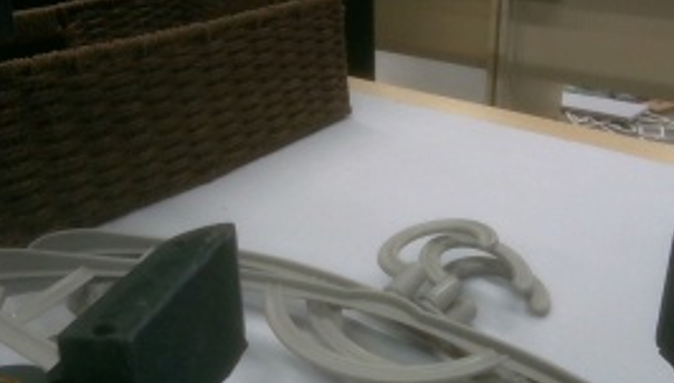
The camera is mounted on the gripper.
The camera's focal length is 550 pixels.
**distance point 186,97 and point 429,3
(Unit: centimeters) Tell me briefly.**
The estimated distance from point 429,3 to point 186,97 is 170.3 cm.

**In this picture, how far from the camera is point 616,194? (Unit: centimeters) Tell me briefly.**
Looking through the camera, point 616,194 is about 40.0 cm away.

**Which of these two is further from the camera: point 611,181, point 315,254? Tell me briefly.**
When point 611,181 and point 315,254 are compared by camera distance, the farther is point 611,181.

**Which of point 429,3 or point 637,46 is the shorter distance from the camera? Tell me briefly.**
Of point 637,46 and point 429,3, the one nearer the lens is point 637,46.

